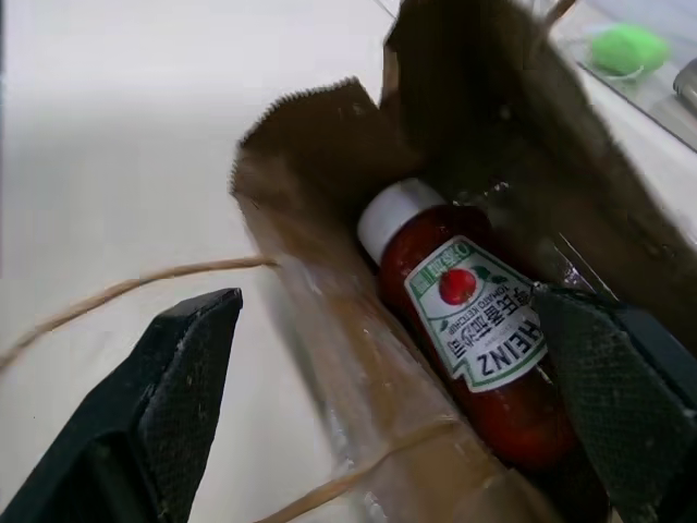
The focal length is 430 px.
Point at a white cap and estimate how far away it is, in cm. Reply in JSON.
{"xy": [398, 214], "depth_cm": 19.8}
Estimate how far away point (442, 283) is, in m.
0.177
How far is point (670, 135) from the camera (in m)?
0.439
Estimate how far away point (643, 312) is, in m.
0.074
